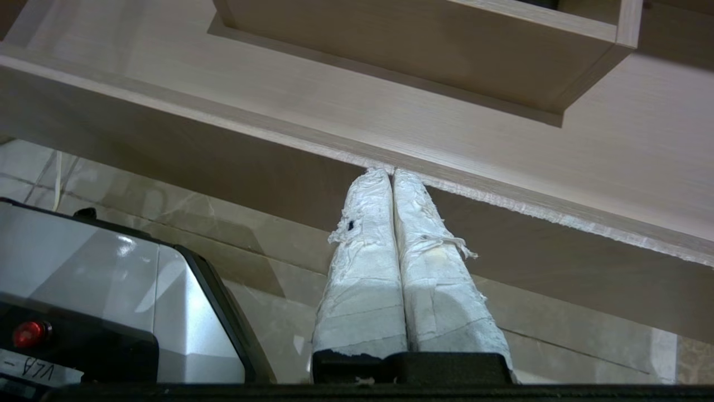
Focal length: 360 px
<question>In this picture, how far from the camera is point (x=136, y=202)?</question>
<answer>24.9 inches.</answer>
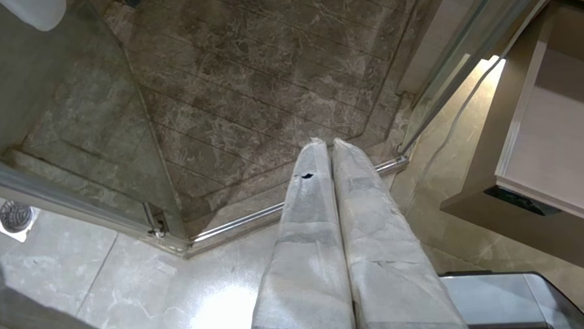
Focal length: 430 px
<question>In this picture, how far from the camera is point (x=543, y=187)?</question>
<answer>31.4 inches.</answer>
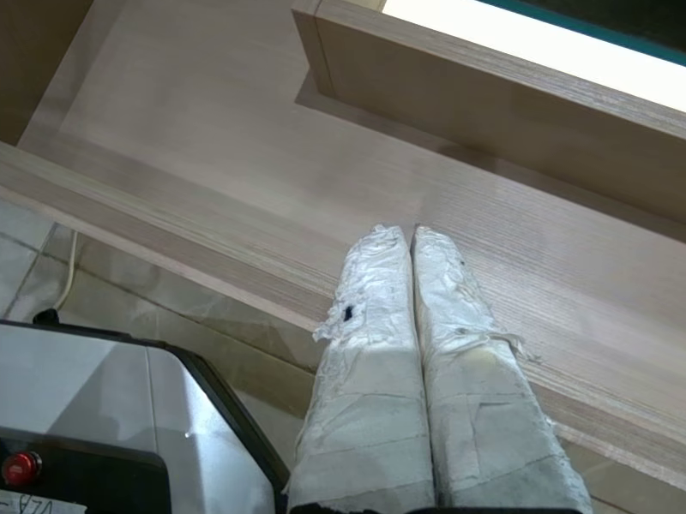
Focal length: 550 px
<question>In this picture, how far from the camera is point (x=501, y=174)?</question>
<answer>18.2 inches.</answer>
